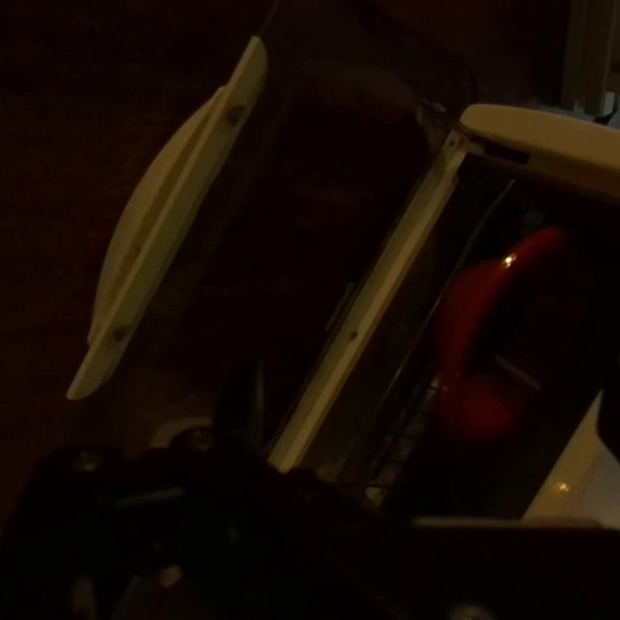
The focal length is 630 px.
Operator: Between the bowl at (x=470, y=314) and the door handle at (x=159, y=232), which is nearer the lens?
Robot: door handle
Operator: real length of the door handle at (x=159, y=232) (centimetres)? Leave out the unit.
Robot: 20.2
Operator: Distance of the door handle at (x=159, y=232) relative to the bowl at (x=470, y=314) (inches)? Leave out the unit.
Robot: 6.9
